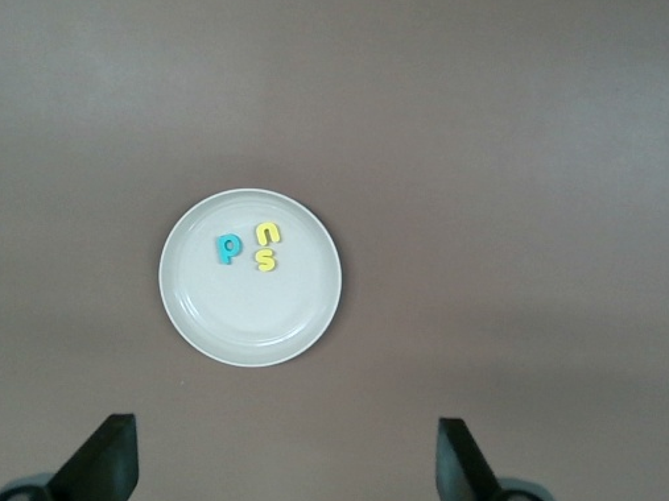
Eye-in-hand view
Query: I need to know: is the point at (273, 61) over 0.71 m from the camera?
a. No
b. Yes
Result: a
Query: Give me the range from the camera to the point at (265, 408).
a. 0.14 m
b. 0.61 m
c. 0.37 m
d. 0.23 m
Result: b
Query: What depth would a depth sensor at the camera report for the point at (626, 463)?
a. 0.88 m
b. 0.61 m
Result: b
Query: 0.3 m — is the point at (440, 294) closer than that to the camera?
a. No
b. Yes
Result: a
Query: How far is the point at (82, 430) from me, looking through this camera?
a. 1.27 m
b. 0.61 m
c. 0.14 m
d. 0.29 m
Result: b
